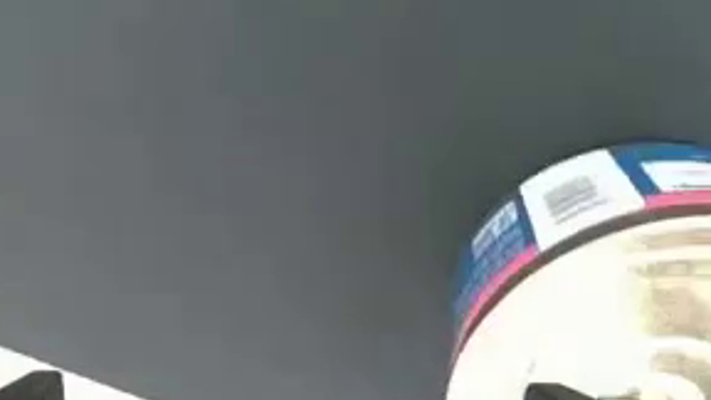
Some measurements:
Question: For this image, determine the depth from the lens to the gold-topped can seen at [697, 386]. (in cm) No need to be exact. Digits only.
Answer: 16

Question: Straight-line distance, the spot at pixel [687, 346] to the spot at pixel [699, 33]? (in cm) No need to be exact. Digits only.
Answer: 6

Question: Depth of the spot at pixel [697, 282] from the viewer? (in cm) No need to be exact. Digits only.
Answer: 15

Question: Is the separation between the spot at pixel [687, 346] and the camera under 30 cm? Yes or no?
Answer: Yes

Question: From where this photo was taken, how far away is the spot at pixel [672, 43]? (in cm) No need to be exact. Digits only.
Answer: 17

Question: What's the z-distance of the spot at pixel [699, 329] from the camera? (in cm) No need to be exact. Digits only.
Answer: 15

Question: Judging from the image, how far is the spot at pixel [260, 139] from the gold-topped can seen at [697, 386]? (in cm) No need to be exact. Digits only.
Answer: 10

